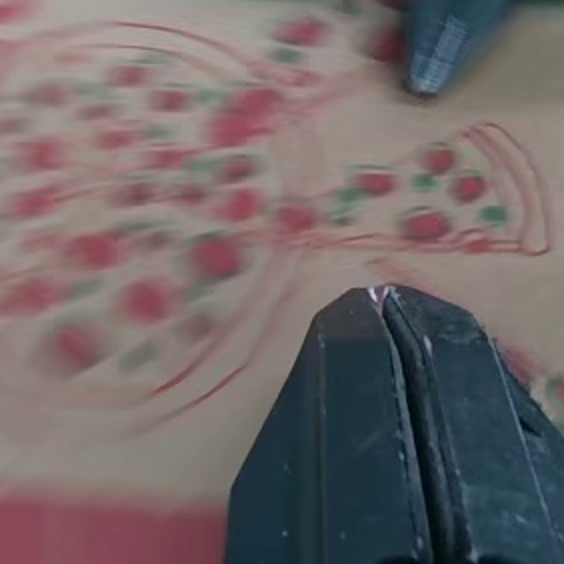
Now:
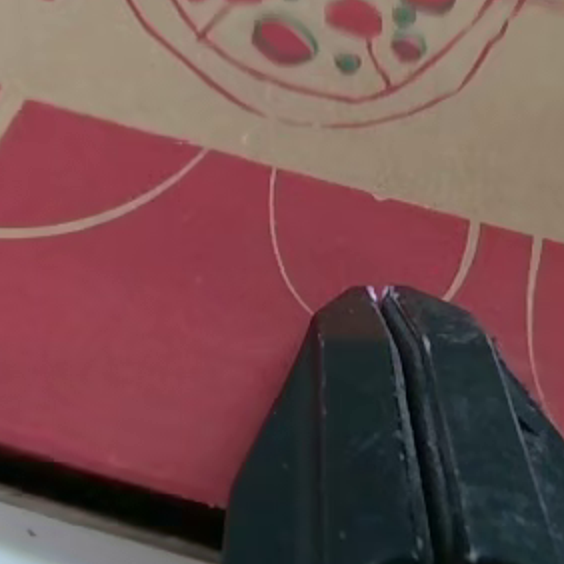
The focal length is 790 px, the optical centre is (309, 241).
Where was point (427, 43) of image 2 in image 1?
[218, 314]
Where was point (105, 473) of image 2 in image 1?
out of view
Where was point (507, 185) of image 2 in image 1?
hidden
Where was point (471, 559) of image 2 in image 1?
on the gripper
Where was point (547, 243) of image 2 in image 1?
hidden
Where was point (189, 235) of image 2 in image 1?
out of view
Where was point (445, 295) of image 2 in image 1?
out of view
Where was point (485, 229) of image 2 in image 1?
hidden
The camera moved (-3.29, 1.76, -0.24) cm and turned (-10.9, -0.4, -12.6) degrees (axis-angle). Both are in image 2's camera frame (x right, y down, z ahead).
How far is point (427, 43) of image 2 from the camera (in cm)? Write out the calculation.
In image 1: (218, 314)
Lens distortion: small
With the camera's turn undone = (218, 314) rotated by (10.9, 0.4, 12.6) degrees = (226, 143)
Disparity in x = 226 − 427 = -201 px
Pixels from centre = 226 − 309 = -83 px
Depth = (focal length × move right − pixels from centre × move ahead) / disparity = (790 × (-3.29) − (-83) × (-0.24)) / (-201) = (-2599.1 − 19.92) / (-201) = -2619.02 / (-201) = 13.0 cm
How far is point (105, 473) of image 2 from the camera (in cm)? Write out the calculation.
In image 1: out of view, so can't triangulate
Estimated depth ≈ 9.1 cm
